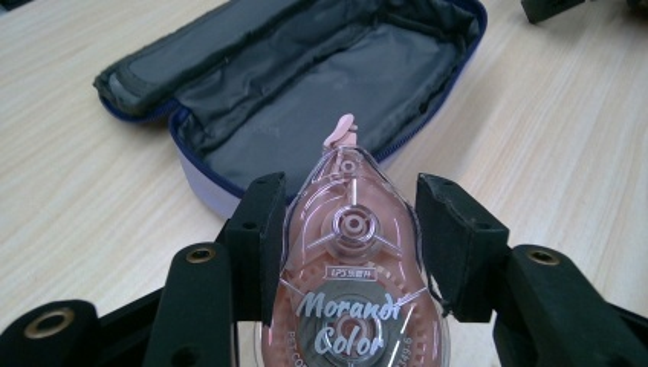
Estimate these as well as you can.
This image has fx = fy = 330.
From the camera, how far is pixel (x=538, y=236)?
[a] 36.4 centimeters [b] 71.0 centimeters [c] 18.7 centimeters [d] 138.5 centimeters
[c] 18.7 centimeters
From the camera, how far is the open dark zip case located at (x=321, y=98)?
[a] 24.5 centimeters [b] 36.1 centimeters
[a] 24.5 centimeters
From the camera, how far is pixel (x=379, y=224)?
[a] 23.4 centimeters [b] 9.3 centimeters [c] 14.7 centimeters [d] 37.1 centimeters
[b] 9.3 centimeters
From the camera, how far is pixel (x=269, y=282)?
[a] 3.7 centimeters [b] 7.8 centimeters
[b] 7.8 centimeters
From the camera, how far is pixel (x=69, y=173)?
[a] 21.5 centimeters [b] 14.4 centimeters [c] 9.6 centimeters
[a] 21.5 centimeters
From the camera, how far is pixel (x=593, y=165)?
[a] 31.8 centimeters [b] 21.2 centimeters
[b] 21.2 centimeters
